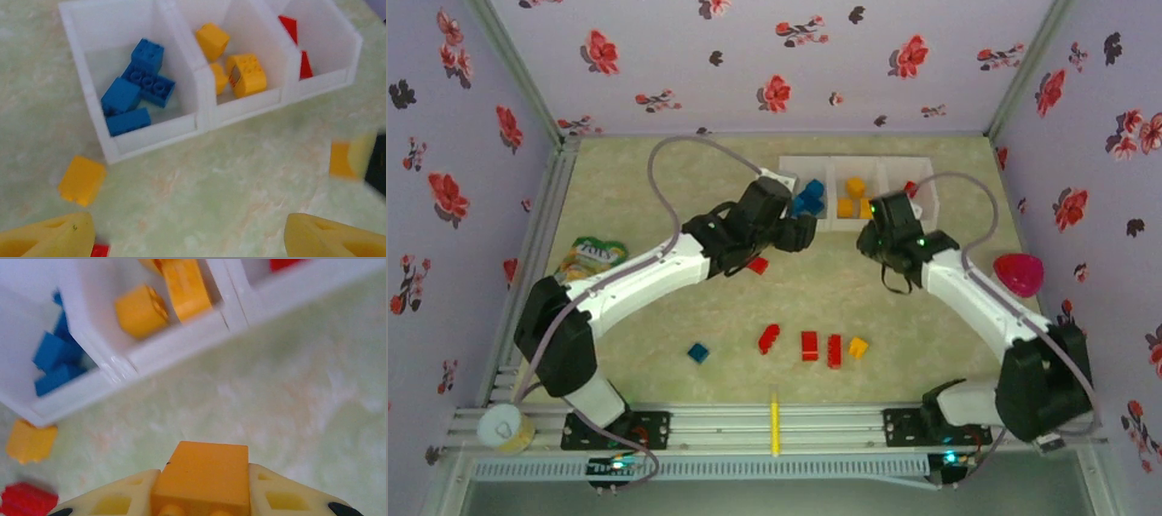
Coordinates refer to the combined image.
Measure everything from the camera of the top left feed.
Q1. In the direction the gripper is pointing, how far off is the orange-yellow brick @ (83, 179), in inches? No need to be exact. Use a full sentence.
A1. The forward distance from the fingertips along the approach axis to the orange-yellow brick @ (83, 179) is 5 in.

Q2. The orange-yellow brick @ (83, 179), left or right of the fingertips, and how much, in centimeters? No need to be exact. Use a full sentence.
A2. The side-to-side move that centers the gripper on the orange-yellow brick @ (83, 179) is 11 cm to the left.

